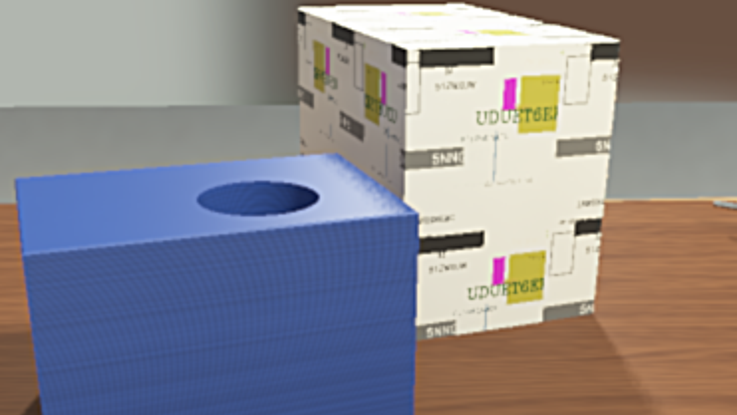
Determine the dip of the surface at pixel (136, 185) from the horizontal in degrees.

Around 0°.

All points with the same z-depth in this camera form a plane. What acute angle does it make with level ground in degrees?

Around 73°.

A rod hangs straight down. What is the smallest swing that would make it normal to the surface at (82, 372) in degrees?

Around 90°.

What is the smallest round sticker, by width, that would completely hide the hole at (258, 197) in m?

Around 0.032 metres.

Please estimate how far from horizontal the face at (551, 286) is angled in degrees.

Around 90°.

